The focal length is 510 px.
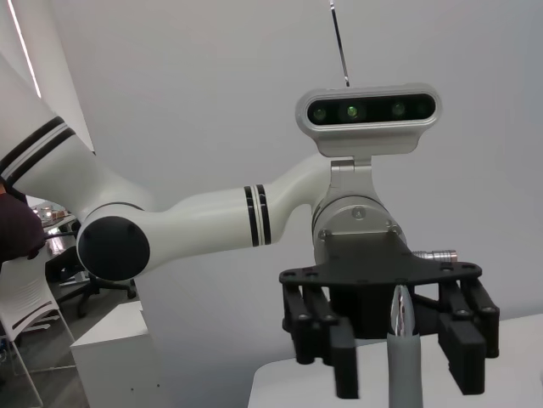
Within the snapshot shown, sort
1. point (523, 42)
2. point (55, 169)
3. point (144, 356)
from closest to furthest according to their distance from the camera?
point (55, 169), point (523, 42), point (144, 356)

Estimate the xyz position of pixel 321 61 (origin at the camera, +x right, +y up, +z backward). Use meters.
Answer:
(0.066, 0.216, -0.777)

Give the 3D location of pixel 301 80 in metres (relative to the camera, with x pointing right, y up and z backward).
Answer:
(0.037, 0.190, -0.782)

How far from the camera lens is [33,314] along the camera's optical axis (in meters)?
2.519

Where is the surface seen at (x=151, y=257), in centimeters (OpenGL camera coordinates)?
(-11.3, -4.7, -46.2)

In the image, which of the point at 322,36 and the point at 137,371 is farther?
the point at 137,371

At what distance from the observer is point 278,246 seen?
0.822 m

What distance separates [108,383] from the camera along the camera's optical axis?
1.369 meters

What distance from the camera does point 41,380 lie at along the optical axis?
259.6 centimetres

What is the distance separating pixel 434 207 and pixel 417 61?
22.2 centimetres

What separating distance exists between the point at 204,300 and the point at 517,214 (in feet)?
1.655

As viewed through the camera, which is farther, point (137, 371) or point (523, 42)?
point (137, 371)

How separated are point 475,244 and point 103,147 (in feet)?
1.952

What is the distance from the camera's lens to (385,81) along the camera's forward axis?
0.776 meters

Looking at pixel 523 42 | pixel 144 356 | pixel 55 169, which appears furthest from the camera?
pixel 144 356

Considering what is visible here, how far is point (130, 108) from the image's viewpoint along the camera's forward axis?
79.2cm

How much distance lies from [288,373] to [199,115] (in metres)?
0.417

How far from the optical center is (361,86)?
0.780 meters

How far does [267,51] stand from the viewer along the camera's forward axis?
2.551ft

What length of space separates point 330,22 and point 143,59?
28.5 cm

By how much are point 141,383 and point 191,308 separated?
0.637 meters

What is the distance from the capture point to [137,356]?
1.347 m

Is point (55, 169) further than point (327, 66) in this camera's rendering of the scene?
No
